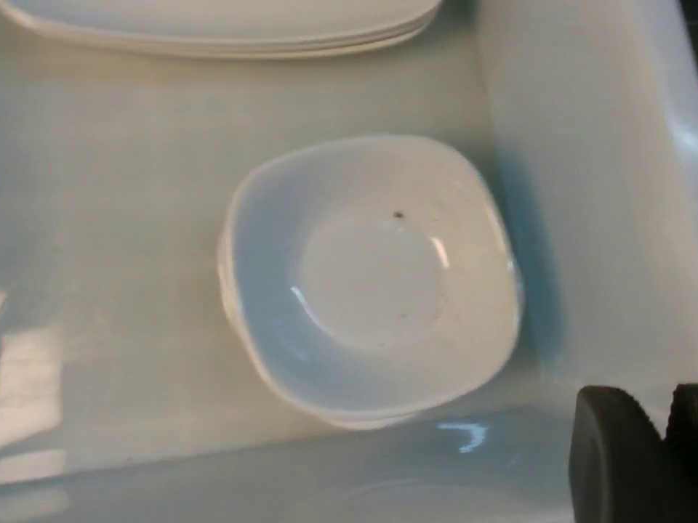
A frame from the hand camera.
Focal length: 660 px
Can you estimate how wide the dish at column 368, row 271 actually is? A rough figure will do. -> 0.13 m
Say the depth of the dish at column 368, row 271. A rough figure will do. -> 0.31 m
